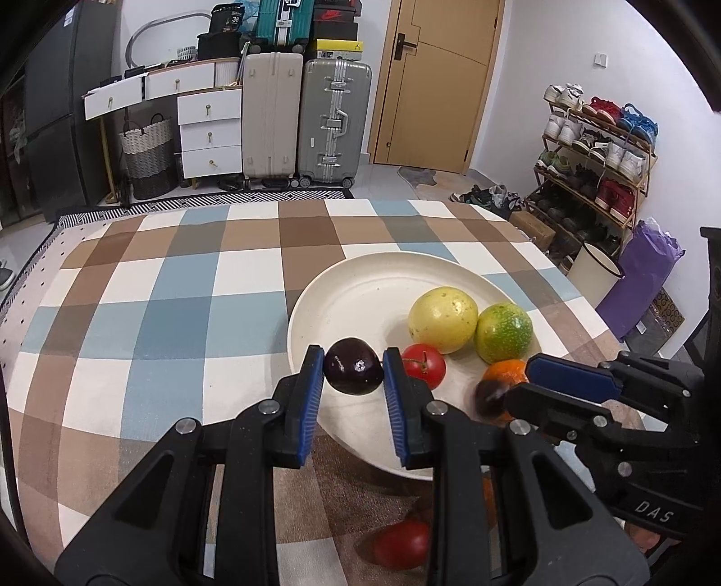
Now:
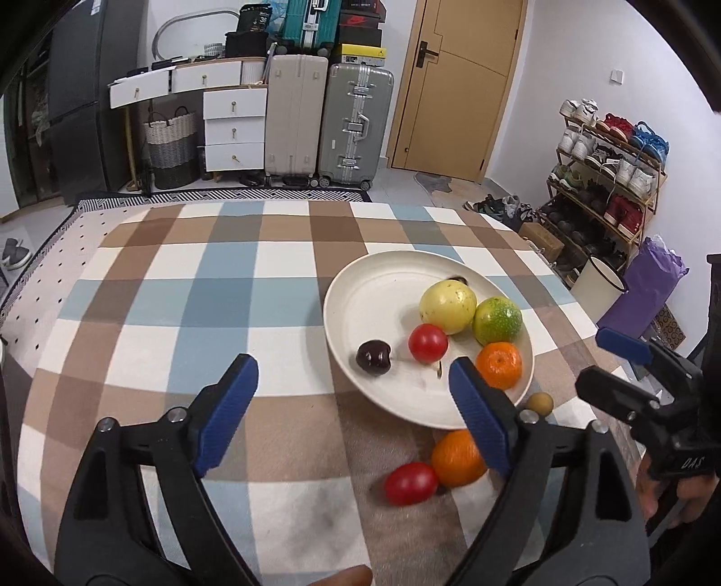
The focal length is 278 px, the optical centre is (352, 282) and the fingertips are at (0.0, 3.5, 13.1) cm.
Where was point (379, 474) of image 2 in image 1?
[366, 535]
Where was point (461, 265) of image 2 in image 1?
[453, 265]
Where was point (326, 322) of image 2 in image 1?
[290, 348]
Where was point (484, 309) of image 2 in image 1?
[487, 320]
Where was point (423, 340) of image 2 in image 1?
[414, 365]
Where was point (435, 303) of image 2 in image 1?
[427, 318]
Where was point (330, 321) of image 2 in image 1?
[297, 347]
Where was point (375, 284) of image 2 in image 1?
[354, 294]
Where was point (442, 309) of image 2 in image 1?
[437, 325]
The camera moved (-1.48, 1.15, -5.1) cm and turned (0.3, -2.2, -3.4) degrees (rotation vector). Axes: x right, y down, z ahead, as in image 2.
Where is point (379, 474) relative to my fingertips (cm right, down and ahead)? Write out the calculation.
Same point in image 1: (366, 535)
Lens distortion: too large to triangulate
Estimated depth ~ 16.7 cm
Right of the camera ~ 1.9 cm
Down from the camera ~ 14.0 cm
Offset = (right, down, depth) - fingertips = (1.9, 14.0, 16.7) - (0.0, 3.5, 13.1) = (1.9, 10.5, 3.6) cm
Between the fingers? no
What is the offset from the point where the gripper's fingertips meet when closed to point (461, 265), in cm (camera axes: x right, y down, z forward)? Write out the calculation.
Same point in image 1: (453, 265)
Lens distortion: small
Without the rotation = (453, 265) rotated by (-0.3, 2.2, 3.4) degrees = (466, 273)
Parallax in y = 273 - 265 = 8 px, too small to triangulate
Estimated depth ~ 32.5 cm
Right of the camera ~ 13.4 cm
Down from the camera ~ -2.1 cm
Offset = (right, down, depth) - fingertips = (13.4, -2.1, 32.5) - (0.0, 3.5, 13.1) = (13.4, -5.6, 19.4) cm
Between the fingers? no
